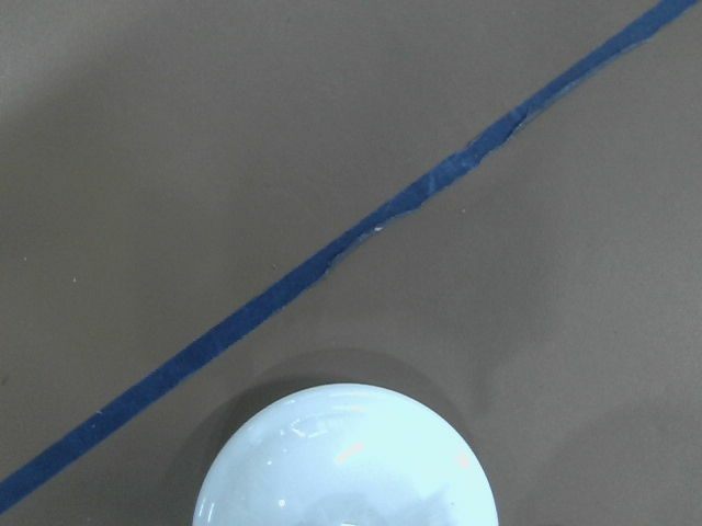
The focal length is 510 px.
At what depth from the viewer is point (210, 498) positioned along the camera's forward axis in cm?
18.4

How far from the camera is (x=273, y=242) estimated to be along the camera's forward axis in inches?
7.69

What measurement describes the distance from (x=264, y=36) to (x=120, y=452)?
0.17 m

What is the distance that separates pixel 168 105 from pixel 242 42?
38 mm

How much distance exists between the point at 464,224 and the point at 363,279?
0.04 m

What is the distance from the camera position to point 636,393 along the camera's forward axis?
0.20 metres

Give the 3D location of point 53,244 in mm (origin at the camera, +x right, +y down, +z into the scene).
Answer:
(-113, -8, 194)

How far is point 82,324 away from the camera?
192 millimetres

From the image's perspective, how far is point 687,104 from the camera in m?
0.20

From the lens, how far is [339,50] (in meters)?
0.20

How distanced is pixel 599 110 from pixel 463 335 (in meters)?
0.10

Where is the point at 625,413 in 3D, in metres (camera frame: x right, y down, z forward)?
(0.105, 0.057, 0.195)

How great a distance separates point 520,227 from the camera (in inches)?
7.79

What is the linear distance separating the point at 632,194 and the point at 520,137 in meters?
0.05

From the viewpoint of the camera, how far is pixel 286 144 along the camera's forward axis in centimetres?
19.8

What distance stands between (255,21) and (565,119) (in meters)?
0.13

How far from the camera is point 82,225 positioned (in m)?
0.19

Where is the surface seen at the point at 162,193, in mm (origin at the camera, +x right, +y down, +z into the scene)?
(-72, -28, 196)
